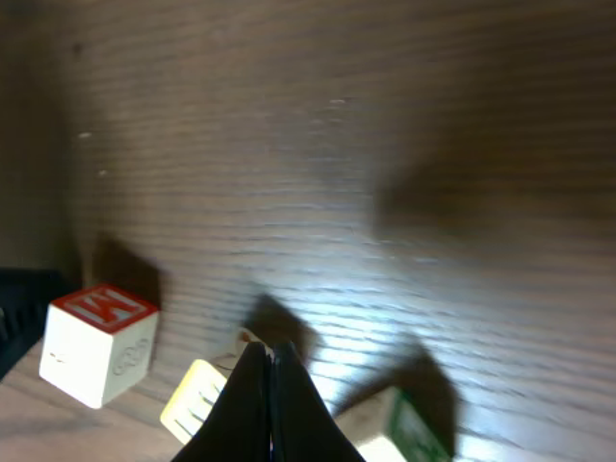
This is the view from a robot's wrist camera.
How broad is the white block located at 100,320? About 0.039 meters.
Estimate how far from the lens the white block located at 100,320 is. About 0.154 meters.
